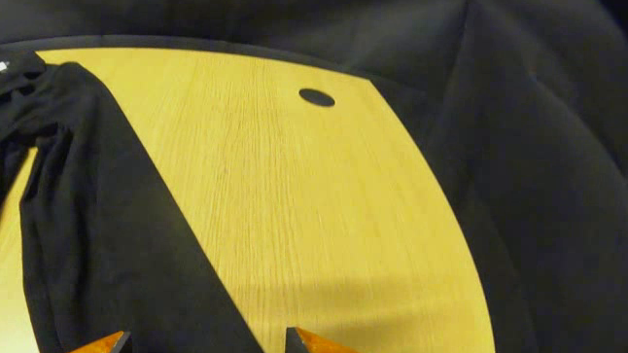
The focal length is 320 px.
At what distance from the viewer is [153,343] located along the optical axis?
0.476 ft

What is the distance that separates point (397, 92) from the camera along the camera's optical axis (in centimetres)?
87.8

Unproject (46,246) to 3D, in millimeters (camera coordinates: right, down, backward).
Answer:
(-184, 50, -161)

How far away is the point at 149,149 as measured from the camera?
270 mm

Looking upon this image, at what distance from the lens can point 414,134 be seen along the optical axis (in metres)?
0.978

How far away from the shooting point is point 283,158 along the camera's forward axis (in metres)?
0.320

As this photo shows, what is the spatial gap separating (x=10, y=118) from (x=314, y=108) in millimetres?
391

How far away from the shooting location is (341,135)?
1.302 ft

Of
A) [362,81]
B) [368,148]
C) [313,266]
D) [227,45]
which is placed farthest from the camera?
[227,45]

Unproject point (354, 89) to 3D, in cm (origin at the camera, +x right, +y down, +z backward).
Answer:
(7.9, -17.1, -54.7)

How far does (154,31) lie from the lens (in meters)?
0.633

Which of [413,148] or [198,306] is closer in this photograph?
[198,306]

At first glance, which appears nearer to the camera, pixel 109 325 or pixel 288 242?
pixel 109 325

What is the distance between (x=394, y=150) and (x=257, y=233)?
252mm

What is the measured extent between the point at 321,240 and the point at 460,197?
0.689 metres

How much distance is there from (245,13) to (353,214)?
620 mm

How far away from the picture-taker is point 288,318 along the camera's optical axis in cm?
19.0

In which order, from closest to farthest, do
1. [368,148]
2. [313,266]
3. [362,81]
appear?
[313,266] → [368,148] → [362,81]

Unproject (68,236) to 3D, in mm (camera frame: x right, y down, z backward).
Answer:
(-169, 43, -171)

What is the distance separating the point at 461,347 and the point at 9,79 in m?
0.668

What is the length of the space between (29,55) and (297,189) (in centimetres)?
53.0

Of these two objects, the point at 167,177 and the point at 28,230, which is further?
the point at 167,177

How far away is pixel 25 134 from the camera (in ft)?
0.755
